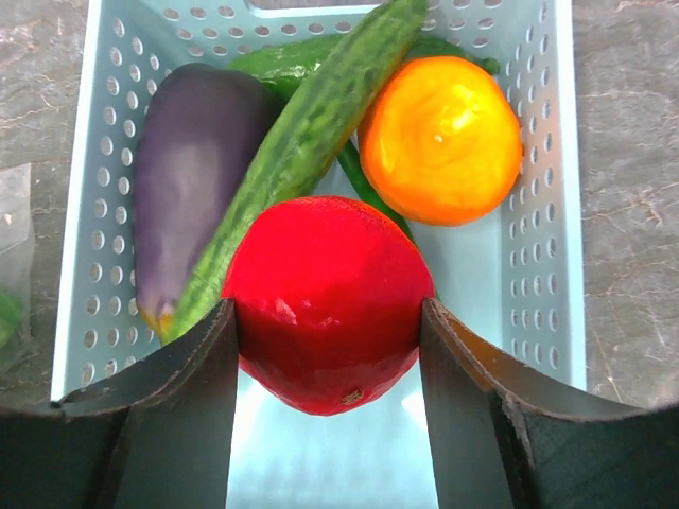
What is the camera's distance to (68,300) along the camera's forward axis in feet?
0.623

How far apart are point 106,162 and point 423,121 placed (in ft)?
0.485

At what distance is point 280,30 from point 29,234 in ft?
0.658

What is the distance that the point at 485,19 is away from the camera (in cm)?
23.1

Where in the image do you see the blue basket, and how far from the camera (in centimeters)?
(549, 212), 19.4 centimeters

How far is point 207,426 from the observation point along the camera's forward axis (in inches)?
3.79

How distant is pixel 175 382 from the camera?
0.081m

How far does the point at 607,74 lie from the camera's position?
26.6 cm

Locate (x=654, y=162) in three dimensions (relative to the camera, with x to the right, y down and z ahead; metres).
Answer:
(0.178, -0.052, 0.257)

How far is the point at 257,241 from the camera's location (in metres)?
0.141

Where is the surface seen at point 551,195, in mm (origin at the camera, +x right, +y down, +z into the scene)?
(88, -24, 190)

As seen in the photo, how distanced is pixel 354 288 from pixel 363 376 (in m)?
0.027

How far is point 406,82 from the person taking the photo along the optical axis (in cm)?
21.3

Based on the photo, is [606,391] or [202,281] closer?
[202,281]

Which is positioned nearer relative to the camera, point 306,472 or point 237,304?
point 237,304

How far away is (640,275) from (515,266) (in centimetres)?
7.8

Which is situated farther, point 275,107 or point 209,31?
point 209,31

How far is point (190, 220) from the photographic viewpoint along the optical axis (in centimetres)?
20.9
